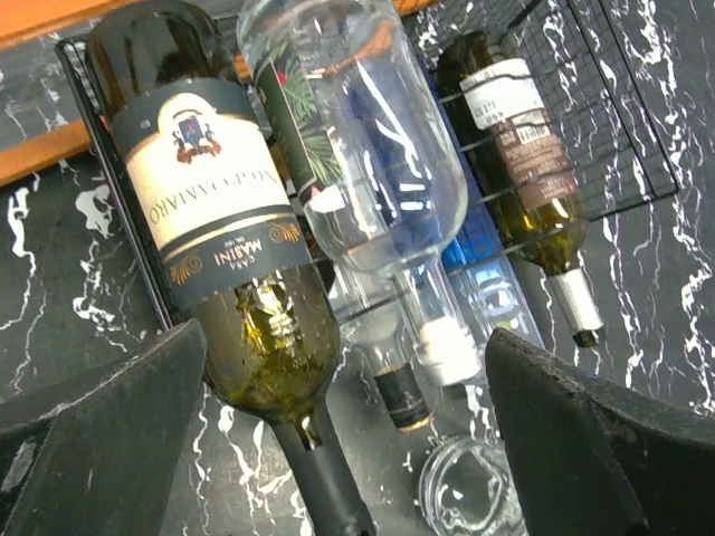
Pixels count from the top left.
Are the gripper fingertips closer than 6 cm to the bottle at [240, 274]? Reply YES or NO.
NO

